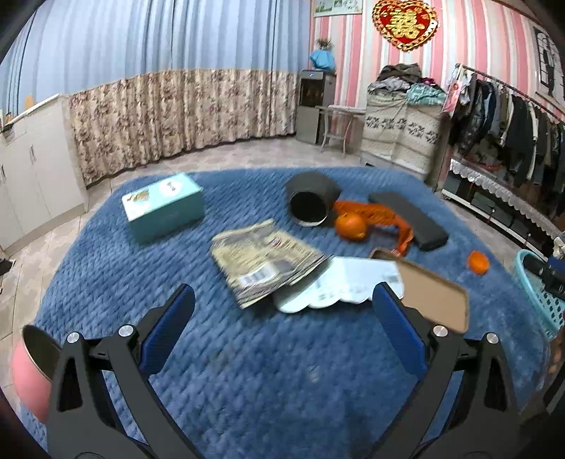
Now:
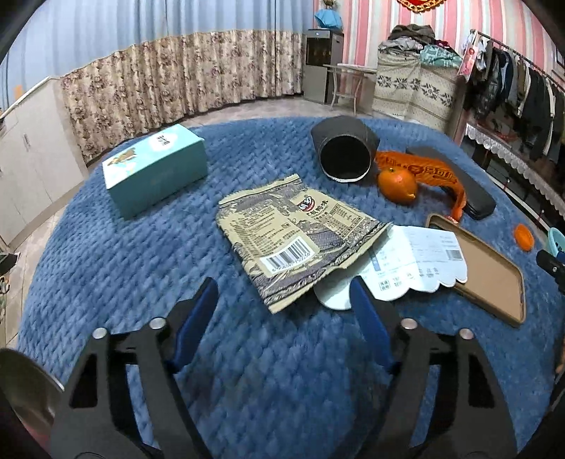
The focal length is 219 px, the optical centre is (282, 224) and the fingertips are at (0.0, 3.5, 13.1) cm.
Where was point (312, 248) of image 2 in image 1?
[274, 271]
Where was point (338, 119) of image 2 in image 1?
[307, 174]
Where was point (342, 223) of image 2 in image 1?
[297, 256]
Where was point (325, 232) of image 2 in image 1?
[284, 261]
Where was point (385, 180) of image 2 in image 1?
[339, 223]
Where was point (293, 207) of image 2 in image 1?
[265, 244]
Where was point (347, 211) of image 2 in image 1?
[302, 247]
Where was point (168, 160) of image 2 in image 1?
[176, 204]
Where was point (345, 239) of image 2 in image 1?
[297, 267]
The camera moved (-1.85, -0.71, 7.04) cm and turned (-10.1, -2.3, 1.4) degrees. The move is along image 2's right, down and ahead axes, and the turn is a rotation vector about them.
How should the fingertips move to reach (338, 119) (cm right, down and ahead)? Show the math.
Match in image 1: (307, 174)
Lens distortion: too large to triangulate
Depth by eye ≈ 22.5 cm
Right of the camera ≈ 6.5 cm
Down from the camera ≈ -12.1 cm
Offset = (right, down, depth) - fingertips = (6.5, -12.1, 22.5) - (0.0, 3.5, 13.1) = (6.5, -15.6, 9.4) cm
Would closing now pinch that exact spot? no
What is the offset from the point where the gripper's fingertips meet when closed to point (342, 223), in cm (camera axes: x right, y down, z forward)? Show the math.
Match in image 1: (297, 256)
Lens distortion: small
Without the rotation = (297, 256) rotated by (10.1, 2.3, -1.4) degrees = (306, 217)
Disparity in x = 306 - 342 = -36 px
Pixels from centre = 306 - 282 = 24 px
Depth = (focal length · move right - pixels from centre · move ahead) / disparity = (219 · (-1.85) - 24 · 7.04) / (-36) = (-405.15 - 168.96) / (-36) = -574.11 / (-36) = 15.9 cm
Right of the camera = (x - centre x) · depth / focal length = (342 - 282) · 15.9 / 219 = 4.4 cm
Down from the camera = (y - centre y) · depth / focal length = (223 - 224) · 15.9 / 219 = -0.1 cm
Offset = (right, down, depth) - fingertips = (4.4, -0.1, 15.9) - (0.0, 3.5, 13.1) = (4.4, -3.6, 2.8) cm
Would closing now pinch that exact spot? no
